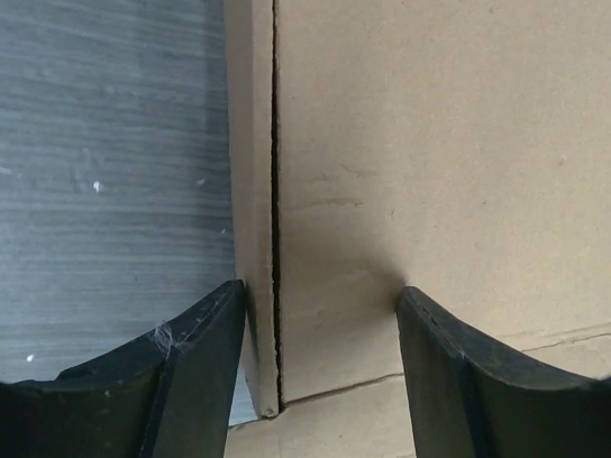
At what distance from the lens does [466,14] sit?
0.453ft

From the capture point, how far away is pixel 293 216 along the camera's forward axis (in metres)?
0.14

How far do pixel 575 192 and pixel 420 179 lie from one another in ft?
0.23

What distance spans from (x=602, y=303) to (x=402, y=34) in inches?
5.60

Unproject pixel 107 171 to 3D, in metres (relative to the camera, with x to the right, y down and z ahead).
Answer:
(-0.071, -0.021, 0.162)

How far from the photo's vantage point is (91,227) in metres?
0.17

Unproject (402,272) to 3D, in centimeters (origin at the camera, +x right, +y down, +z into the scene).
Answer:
(3.4, 1.5, 15.0)

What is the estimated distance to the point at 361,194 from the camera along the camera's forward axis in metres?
0.14

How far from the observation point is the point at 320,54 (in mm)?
127

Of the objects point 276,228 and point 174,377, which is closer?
point 174,377

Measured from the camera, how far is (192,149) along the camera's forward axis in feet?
0.55

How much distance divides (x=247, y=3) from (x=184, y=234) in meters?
0.09

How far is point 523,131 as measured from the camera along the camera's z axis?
0.15m

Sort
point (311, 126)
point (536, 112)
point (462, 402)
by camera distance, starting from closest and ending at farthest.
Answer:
point (462, 402) < point (311, 126) < point (536, 112)

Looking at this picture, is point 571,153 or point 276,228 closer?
point 276,228

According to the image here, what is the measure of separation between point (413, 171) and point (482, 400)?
0.09 m

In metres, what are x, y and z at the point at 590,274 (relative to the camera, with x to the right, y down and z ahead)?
(0.118, 0.019, 0.175)

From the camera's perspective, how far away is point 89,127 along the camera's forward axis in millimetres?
156

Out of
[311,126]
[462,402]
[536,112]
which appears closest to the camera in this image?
[462,402]

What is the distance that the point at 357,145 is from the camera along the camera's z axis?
0.448 ft

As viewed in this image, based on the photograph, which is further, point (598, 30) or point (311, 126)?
point (598, 30)

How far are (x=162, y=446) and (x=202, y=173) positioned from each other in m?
0.11

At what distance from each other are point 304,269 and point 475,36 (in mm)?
93
